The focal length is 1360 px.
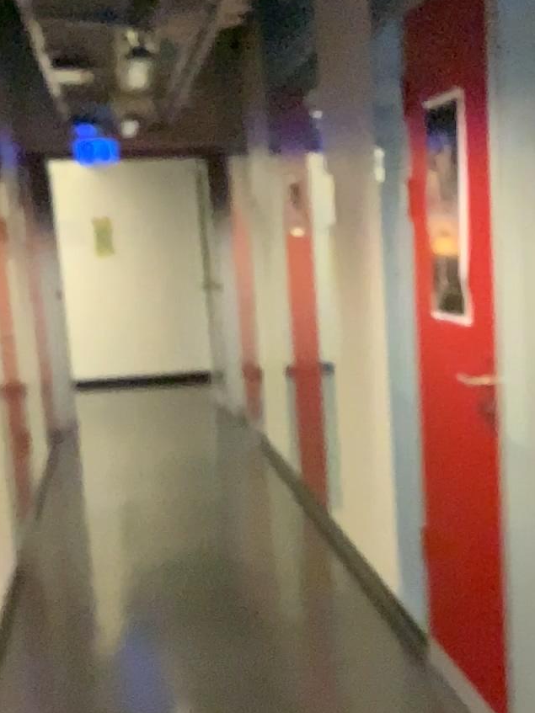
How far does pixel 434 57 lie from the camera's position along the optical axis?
13.4 feet

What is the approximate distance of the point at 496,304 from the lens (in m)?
3.46

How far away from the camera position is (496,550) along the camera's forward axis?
364 cm

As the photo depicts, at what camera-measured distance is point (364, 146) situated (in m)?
4.79

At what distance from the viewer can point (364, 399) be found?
483cm

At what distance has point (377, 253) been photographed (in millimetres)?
4646

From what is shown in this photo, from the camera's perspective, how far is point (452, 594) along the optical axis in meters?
3.94
